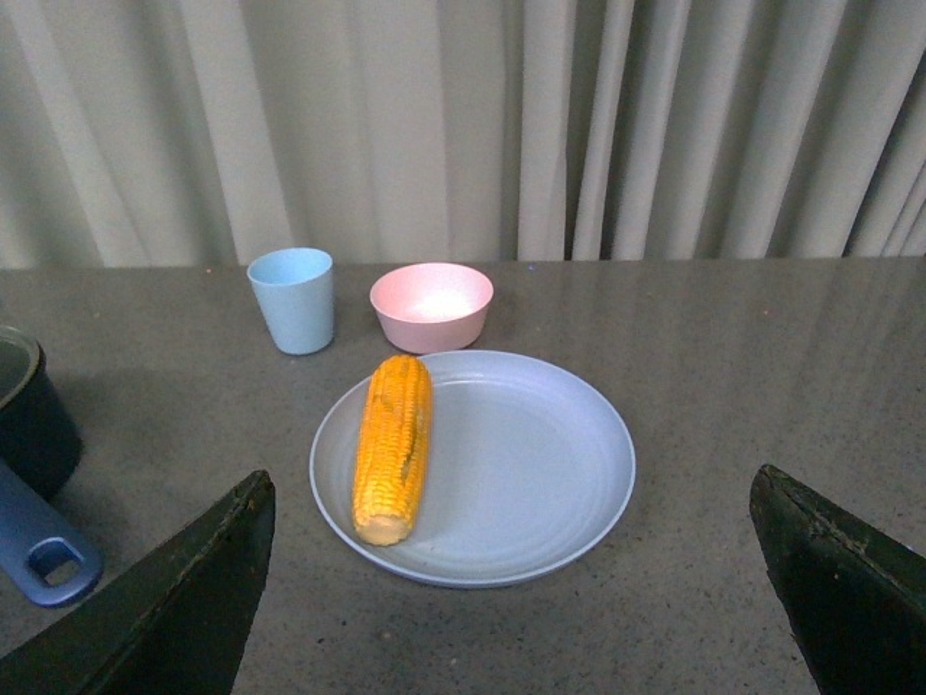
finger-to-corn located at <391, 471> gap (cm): 27.0
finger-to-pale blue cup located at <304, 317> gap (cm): 45.0
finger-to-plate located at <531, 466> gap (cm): 32.2
